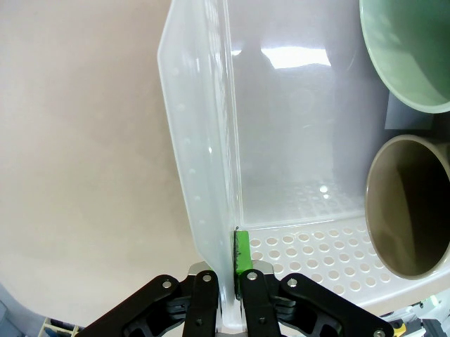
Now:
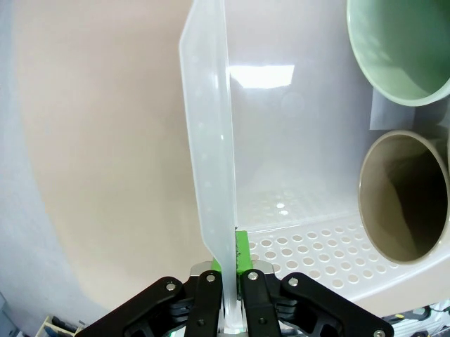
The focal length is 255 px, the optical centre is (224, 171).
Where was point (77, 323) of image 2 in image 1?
[73, 322]
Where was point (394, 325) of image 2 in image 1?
hidden
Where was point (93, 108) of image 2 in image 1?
out of view
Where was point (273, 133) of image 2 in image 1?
[48, 171]
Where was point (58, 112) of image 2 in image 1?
out of view
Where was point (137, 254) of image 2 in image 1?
[24, 271]
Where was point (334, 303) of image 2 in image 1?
on the gripper
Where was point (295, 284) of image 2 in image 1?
on the gripper
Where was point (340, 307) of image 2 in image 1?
on the gripper
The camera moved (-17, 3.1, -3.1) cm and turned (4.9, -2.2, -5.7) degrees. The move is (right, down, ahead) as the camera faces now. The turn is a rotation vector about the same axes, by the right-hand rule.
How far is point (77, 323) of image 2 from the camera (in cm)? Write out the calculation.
Same point in image 1: (73, 322)
Lens distortion: too large to triangulate
Depth by eye: about 204.6 cm
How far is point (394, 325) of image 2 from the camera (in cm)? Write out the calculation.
Same point in image 1: hidden, so can't triangulate
Depth by eye: about 55.6 cm
